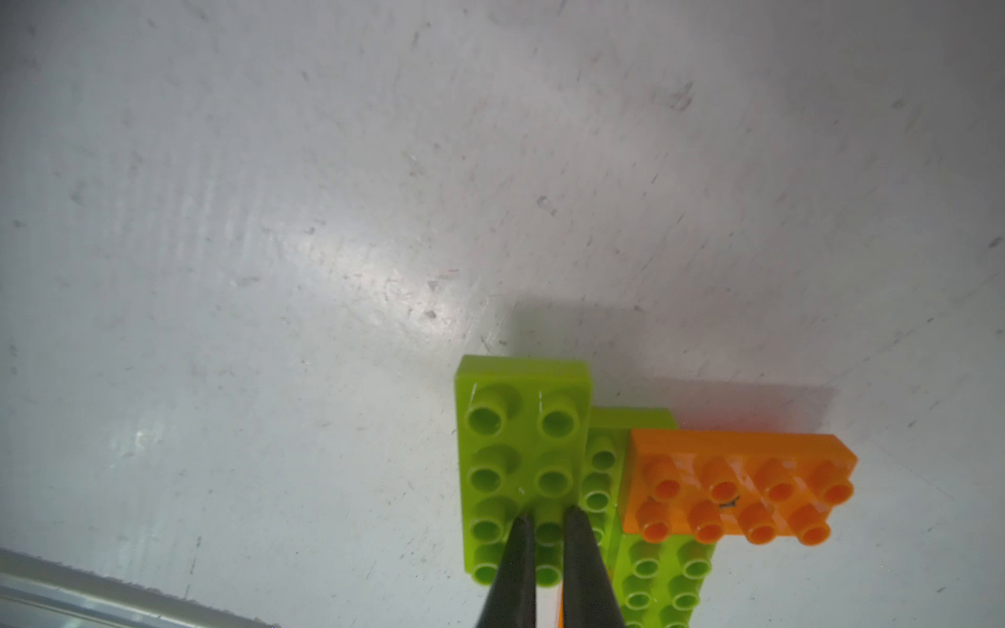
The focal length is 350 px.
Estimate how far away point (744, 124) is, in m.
0.085
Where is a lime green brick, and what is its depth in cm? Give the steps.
Position in the image: (521, 397)
Edge pixels: (459, 469), (582, 474)
Size in pixels = sqrt((582 - 459)^2 + (474 - 469)^2) = 123 px
Real size ≈ 3.1 cm
Depth = focal length * real size / size in pixels = 350 * 3.1 / 123 = 8.8 cm
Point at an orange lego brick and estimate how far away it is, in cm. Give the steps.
Position in the image: (706, 485)
Edge pixels: (622, 485), (852, 492)
Size in pixels = sqrt((852 - 622)^2 + (492 - 485)^2) = 230 px
Real size ≈ 6.9 cm
Depth = focal length * real size / size in pixels = 350 * 6.9 / 230 = 10.5 cm
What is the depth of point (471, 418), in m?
0.083
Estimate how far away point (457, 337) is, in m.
0.106
